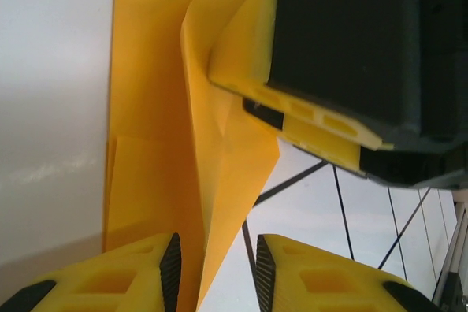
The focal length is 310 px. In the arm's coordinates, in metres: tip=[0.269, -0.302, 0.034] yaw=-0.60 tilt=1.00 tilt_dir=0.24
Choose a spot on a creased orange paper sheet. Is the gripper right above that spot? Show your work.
Creased orange paper sheet: at (192, 161)
Going straight down, the gripper lands at: (166, 240)
Offset right in the image ≈ 0.011 m
Offset up in the image ≈ 0.030 m
Image right, in the arm's axes = (cos(yaw), sin(yaw)) = (cos(-0.60), sin(-0.60)) = (0.825, -0.565)
Image up, in the arm's axes = (-sin(yaw), cos(yaw)) = (0.565, 0.825)
Move = offset right × image right + offset up × image up = 0.011 × (0.825, -0.565) + 0.030 × (0.565, 0.825) = (0.026, 0.019) m
New position = tip + move = (0.269, -0.302) + (0.026, 0.019) = (0.295, -0.283) m
Length of the move = √(0.026² + 0.019²) = 0.032 m
Lined up (within 0.02 m)? 0.032 ≥ 0.02, so no
